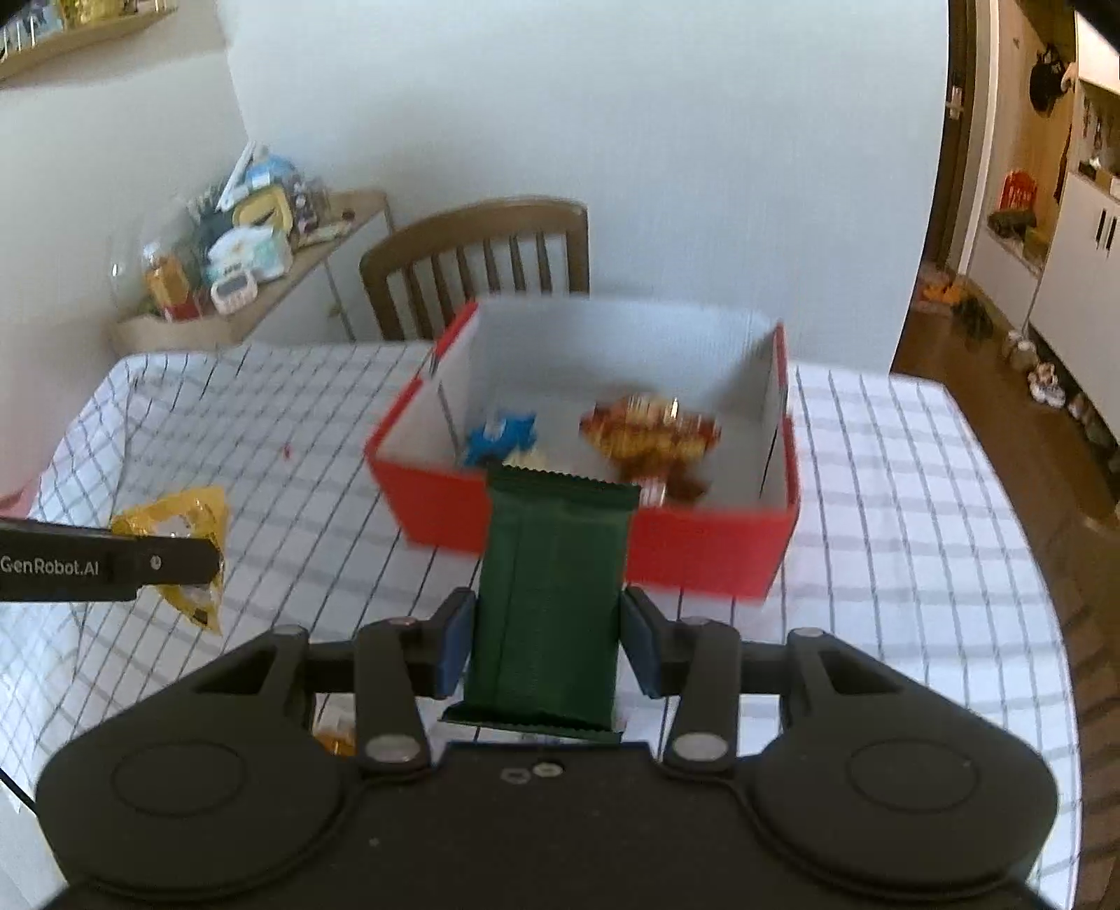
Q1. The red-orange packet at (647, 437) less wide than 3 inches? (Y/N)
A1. Y

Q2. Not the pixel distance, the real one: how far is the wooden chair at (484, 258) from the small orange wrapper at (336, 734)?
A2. Best guess: 37.0 inches.

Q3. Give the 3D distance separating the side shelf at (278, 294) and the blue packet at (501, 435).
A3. I get 24.5 inches.

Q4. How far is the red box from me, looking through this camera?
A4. Depth: 12.1 inches.

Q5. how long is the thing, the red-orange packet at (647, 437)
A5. Probably 4.2 inches.

